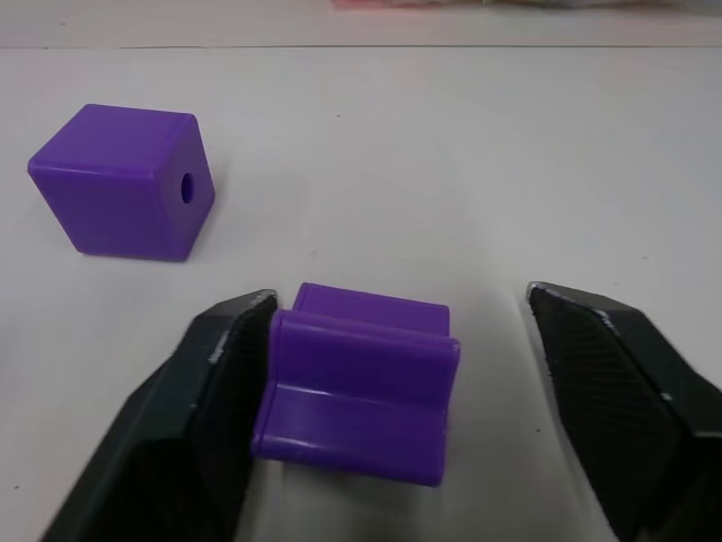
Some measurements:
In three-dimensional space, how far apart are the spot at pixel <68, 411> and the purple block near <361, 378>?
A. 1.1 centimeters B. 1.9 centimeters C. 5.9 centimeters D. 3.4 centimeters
C. 5.9 centimeters
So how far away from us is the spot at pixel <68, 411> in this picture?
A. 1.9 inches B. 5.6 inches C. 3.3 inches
C. 3.3 inches
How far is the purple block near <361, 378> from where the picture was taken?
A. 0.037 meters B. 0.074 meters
B. 0.074 meters
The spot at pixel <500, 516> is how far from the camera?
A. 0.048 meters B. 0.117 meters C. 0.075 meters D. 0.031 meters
C. 0.075 meters
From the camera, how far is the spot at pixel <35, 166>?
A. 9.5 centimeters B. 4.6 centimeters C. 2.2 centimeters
A. 9.5 centimeters
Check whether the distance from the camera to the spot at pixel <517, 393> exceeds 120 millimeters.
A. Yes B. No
B. No
